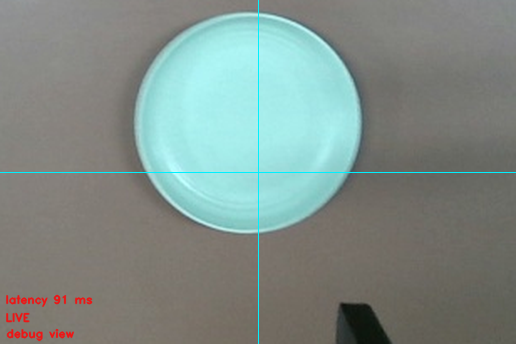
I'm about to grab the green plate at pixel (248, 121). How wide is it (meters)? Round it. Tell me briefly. Best guess: 0.20 m.
